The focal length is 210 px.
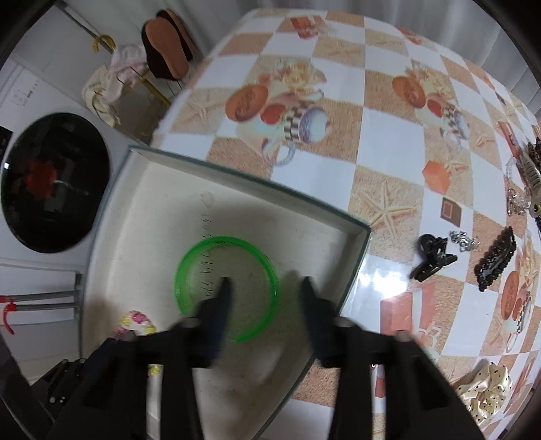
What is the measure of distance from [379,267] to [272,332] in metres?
0.093

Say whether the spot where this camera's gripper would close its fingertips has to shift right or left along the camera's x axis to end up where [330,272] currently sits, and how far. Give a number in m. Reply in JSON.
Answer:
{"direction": "right", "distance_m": 0.045}

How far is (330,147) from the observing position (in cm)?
15.6

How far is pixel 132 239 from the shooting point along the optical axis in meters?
0.179

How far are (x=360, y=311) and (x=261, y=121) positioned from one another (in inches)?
7.04

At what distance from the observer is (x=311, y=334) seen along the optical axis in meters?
0.080

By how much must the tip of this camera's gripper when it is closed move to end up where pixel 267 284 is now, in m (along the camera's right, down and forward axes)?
(0.001, 0.001, 0.016)

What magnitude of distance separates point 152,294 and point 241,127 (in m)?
0.174

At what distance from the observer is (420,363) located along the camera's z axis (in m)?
0.049

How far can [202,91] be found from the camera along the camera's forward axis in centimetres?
19.4

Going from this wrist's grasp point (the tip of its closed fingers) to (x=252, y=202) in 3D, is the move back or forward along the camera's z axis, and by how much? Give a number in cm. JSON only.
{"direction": "forward", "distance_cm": 2.8}

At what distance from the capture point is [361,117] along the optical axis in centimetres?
15.4

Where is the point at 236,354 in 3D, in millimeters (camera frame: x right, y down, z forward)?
(-22, 97, 143)

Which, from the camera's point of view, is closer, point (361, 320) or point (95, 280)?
point (361, 320)

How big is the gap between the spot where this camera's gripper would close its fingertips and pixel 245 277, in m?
0.025

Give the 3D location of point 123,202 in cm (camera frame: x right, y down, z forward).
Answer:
(-14.4, -2.9, 17.6)

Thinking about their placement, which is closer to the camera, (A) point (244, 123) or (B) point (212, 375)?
(B) point (212, 375)

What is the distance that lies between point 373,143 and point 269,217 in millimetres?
109

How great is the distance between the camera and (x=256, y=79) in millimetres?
182

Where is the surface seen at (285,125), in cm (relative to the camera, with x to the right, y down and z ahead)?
(1.8, -9.3, 16.6)

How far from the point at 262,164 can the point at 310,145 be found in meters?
0.044

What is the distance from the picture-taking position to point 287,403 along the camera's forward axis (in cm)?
13.2

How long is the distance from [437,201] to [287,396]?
18.7 cm

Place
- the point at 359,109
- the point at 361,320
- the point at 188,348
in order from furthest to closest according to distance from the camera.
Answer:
1. the point at 359,109
2. the point at 361,320
3. the point at 188,348

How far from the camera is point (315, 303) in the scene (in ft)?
0.310

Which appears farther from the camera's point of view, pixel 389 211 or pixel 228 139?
pixel 228 139

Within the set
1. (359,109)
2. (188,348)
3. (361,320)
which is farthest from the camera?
(359,109)
